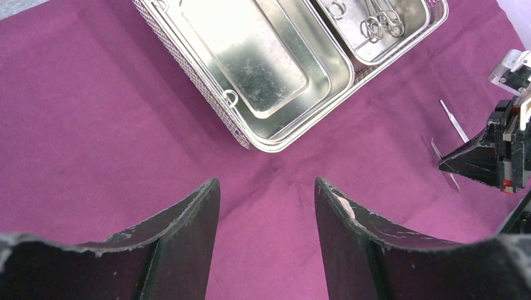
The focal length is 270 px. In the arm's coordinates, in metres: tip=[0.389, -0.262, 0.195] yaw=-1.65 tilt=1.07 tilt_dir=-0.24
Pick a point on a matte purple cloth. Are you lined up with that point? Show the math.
Matte purple cloth: pixel (116, 140)
Spot straight below the gripper: (226, 190)
Offset right in the image ≈ -0.120 m
Offset up in the image ≈ 0.054 m
Image right, in the arm's axes = (cos(yaw), sin(yaw)) = (cos(-1.65), sin(-1.65)) = (-0.079, -0.997)
Image up, in the arm's axes = (-sin(yaw), cos(yaw)) = (0.997, -0.079)
Move = offset right * image right + offset up * image up = -0.120 * (-0.079, -0.997) + 0.054 * (0.997, -0.079) = (0.063, 0.115) m
New position = tip + move = (0.389, -0.262) + (0.063, 0.115) = (0.452, -0.147) m
Distance to move = sqrt(0.063^2 + 0.115^2) = 0.131 m
Lined up (within 0.02 m)? 0.131 >= 0.02, so no
